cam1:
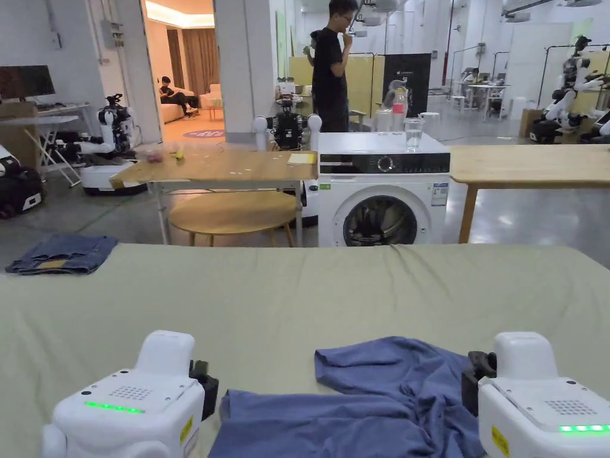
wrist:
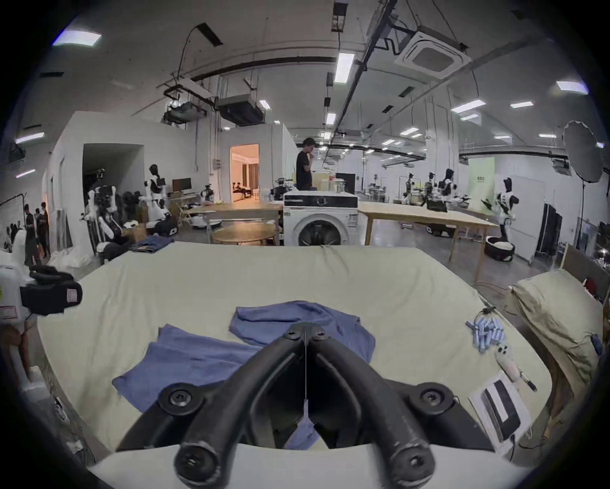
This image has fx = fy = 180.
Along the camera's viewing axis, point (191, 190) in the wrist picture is 501.6 cm out.
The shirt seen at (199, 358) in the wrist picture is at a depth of 31.3 cm.
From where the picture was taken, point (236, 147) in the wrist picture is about 561.8 cm away.
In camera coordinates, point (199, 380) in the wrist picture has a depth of 25.7 cm.
